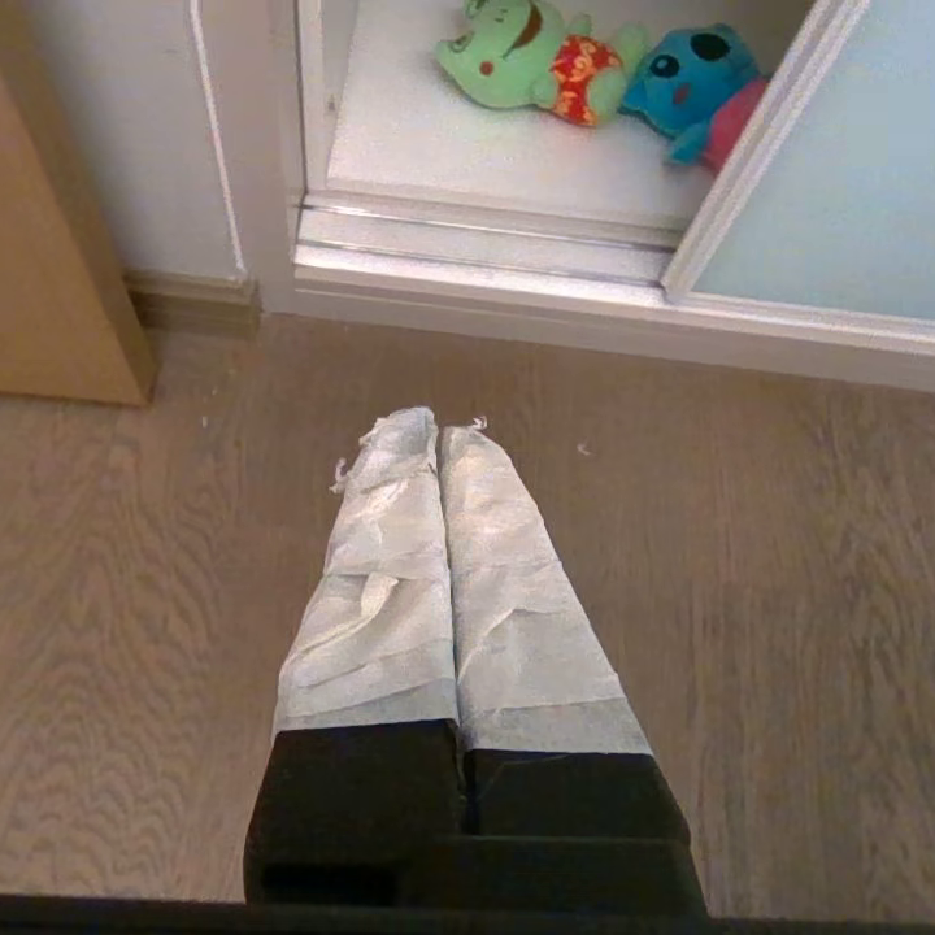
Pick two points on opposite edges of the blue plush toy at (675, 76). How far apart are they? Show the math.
True span ≈ 9.2 cm
Opposite edges: (646, 57), (721, 108)
Span in the image = sqrt((721 - 646)^2 + (108 - 57)^2) = 91 px
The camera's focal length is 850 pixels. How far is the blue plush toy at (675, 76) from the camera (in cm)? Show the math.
Depth = focal length * true span / span in the image = 850 * 9.2 / 91 = 85.9 cm
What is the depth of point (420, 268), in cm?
82.0
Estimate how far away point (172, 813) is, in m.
0.687
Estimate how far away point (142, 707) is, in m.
0.720
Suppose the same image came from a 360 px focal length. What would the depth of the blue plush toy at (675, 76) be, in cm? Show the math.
Depth = focal length * true span / span in the image = 360 * 9.2 / 91 = 36.4 cm
